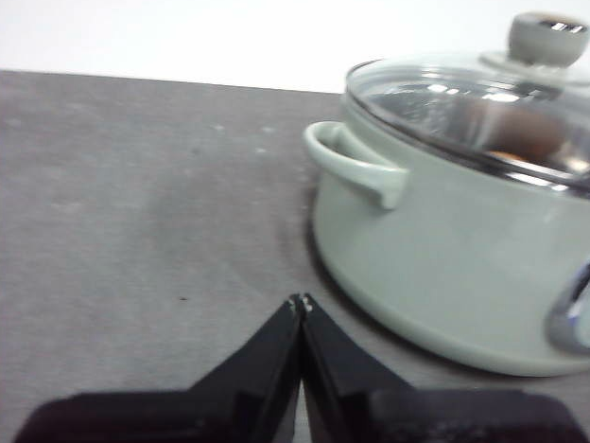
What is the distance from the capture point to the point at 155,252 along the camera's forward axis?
33.1cm

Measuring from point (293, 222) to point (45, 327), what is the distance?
0.208 m

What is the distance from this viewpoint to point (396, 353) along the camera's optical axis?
0.275 meters

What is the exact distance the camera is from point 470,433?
52 millimetres

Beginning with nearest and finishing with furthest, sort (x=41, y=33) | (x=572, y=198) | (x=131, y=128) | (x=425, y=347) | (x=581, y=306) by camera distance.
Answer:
(x=572, y=198) < (x=581, y=306) < (x=425, y=347) < (x=131, y=128) < (x=41, y=33)

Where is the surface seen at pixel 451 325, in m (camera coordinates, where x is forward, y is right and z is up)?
(0.239, 0.087, -0.058)

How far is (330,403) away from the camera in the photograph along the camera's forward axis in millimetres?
80

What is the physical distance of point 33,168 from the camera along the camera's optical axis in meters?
0.416

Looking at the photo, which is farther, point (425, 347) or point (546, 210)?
point (425, 347)

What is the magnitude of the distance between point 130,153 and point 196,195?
0.111 m

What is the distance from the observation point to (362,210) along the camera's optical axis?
0.254 m

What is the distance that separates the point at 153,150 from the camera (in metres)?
0.482

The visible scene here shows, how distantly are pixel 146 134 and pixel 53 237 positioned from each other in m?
0.220

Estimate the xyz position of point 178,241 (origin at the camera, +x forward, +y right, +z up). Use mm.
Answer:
(347, -94, -16)

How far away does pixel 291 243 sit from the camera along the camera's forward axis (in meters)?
0.364

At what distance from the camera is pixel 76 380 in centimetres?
23.3

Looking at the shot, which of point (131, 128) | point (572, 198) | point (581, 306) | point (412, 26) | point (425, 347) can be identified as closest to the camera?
point (572, 198)

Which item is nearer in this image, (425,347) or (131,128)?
(425,347)

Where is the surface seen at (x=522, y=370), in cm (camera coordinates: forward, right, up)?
(24.6, 13.0, -8.5)

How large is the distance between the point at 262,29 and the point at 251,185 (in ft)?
1.255

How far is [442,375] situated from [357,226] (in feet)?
0.347

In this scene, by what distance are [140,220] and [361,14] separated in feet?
1.819
